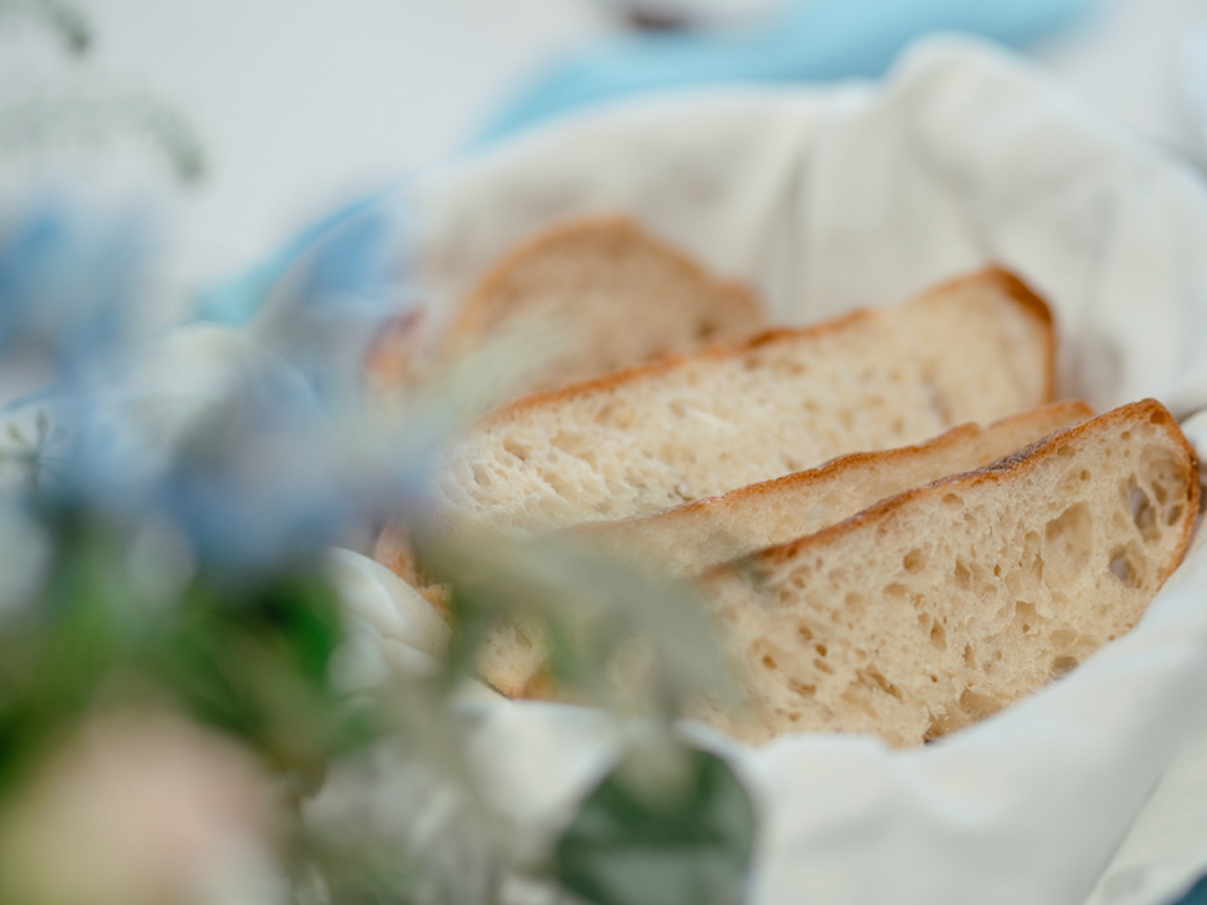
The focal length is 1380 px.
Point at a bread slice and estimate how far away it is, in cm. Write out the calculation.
Location: (754, 410)
Endpoints: (439, 491), (1050, 333)
Size in pixels = sqrt((1050 - 439)**2 + (491 - 333)**2) = 631 px
Physical size ~ 11.0 cm
Distance from the camera = focal length * physical size / size in pixels = 1380 * 11.0 / 631 = 24.1 cm
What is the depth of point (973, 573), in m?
0.205
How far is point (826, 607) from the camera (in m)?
0.198
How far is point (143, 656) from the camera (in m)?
0.138
